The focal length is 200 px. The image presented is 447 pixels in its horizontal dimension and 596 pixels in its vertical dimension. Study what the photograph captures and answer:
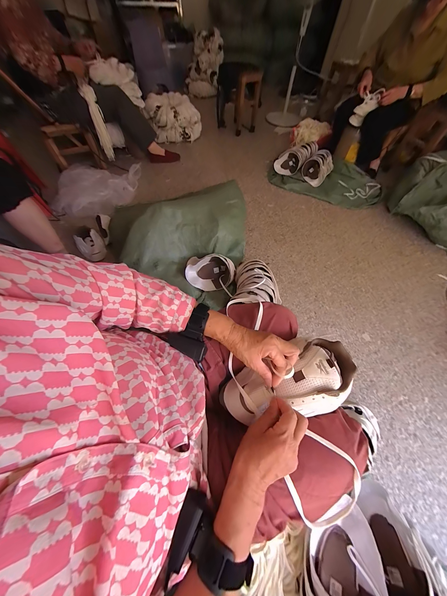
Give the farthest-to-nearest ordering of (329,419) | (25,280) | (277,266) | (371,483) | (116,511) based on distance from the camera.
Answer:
(277,266)
(371,483)
(329,419)
(25,280)
(116,511)

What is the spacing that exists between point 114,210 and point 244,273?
0.902 metres

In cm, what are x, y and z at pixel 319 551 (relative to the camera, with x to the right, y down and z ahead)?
(24.2, 64.1, 50.1)

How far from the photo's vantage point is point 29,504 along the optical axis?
13.3cm

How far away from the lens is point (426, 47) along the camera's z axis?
1139 mm

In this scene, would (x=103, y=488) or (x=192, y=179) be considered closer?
(x=103, y=488)

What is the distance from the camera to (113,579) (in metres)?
0.165

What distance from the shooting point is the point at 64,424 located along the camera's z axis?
165 millimetres

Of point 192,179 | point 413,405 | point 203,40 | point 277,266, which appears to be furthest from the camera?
point 203,40

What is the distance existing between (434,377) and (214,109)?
2.351m

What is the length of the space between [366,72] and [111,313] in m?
2.004

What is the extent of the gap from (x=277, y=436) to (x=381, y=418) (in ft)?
2.340

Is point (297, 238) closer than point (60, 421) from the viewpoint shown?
No

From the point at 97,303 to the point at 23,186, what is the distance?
146.1 cm

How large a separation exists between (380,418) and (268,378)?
0.681 meters

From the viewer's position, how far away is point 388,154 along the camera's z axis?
1.514 metres

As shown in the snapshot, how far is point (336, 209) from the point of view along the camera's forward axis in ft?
4.310

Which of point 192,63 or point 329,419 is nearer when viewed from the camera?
point 329,419

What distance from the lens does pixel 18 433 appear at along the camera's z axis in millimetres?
136

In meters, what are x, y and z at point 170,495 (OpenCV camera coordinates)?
(-0.063, 0.235, 0.236)

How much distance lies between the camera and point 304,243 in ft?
3.816

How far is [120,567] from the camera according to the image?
6.65 inches

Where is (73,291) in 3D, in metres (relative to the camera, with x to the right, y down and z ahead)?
(-0.179, -0.008, 0.236)
